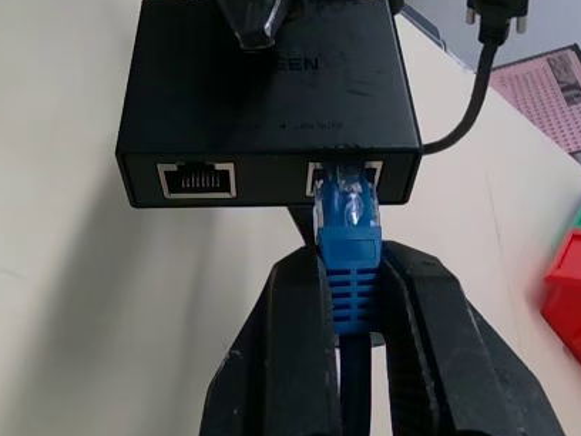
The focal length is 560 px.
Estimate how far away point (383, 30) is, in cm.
13.0
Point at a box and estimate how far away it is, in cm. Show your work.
Pixel: (272, 83)
Edge pixels: (124, 101), (412, 101)
Apparent span = 412 − 124 = 288 px
Real span ≈ 5.9 cm
Depth = focal length × real span / apparent span = 560 × 5.9 / 288 = 11.5 cm
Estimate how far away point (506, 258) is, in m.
0.46
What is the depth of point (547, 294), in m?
0.47
